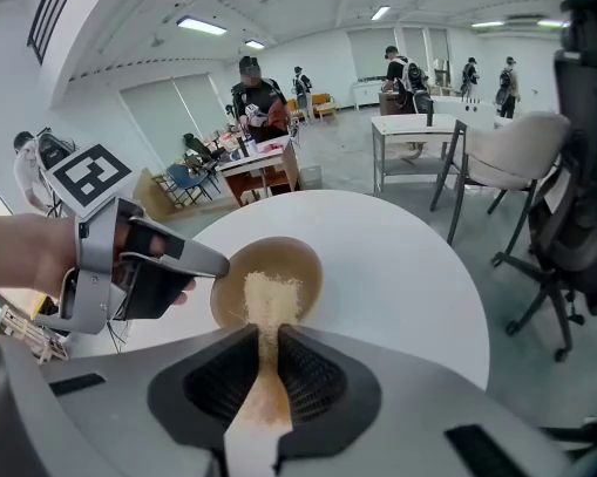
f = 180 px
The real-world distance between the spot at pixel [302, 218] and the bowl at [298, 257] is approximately thirteen centimetres.
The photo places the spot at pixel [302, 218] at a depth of thirty centimetres.
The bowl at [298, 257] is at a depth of eighteen centimetres.
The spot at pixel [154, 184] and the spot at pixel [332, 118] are four hundred sixty-three centimetres apart.
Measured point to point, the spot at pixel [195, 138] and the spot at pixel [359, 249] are four hundred fifty-five centimetres apart.
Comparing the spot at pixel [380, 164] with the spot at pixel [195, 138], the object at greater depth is the spot at pixel [195, 138].
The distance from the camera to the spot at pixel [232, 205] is one hundred ninety-six centimetres.
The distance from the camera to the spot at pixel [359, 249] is twenty-three centimetres.
